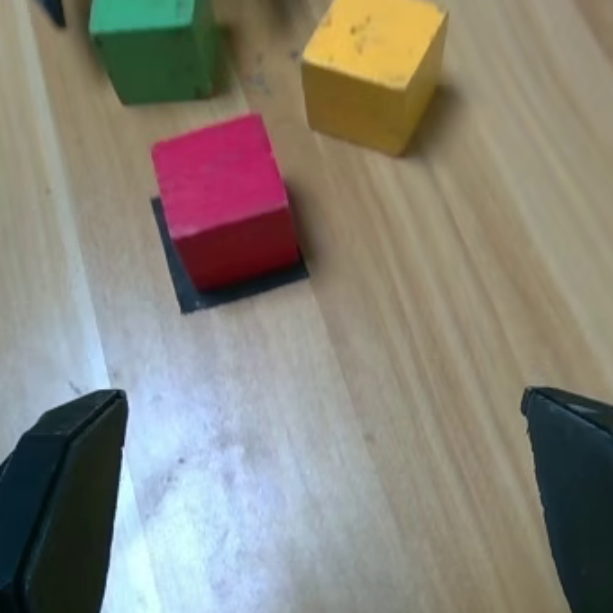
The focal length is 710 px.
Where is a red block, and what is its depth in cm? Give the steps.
Pixel: (219, 179)
Opposite edges: (202, 128), (248, 278)
Size in the image = √((248 − 202)² + (278 − 128)²) = 157 px
Physical size ≈ 5.3 cm
Depth = focal length × physical size ÷ size in the image = 710 × 5.3 ÷ 157 = 24.0 cm
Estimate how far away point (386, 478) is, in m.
0.234
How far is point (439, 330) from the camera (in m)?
0.248
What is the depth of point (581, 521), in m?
0.103
